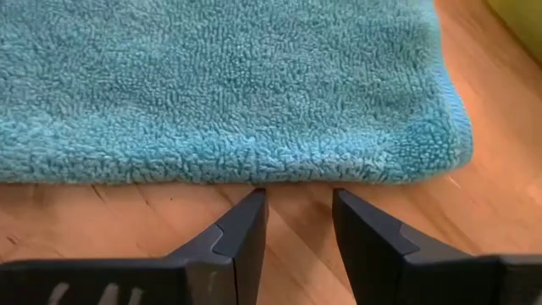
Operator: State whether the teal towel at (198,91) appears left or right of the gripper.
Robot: Left
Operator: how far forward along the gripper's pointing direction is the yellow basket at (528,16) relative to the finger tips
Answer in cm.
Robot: 5.0 centimetres
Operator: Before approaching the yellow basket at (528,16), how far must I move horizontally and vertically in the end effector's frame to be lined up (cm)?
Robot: Right by 11.3 centimetres; up by 7.1 centimetres
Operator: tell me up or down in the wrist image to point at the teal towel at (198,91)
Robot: Up
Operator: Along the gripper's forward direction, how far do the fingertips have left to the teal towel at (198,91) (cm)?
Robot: 2.2 centimetres
